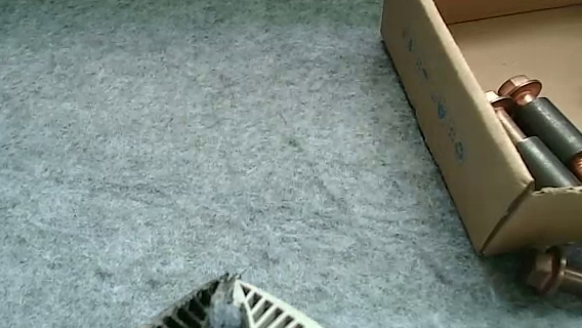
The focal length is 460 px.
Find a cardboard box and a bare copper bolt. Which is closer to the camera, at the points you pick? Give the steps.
Cardboard box: at (469, 30), depth ≈ 27.0 cm
Bare copper bolt: at (549, 276), depth ≈ 17.4 cm
Compare the depths: 17.4 < 27.0
Closer to the camera: bare copper bolt
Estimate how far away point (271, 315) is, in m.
0.107
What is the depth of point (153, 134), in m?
0.253
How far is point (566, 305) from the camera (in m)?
0.181
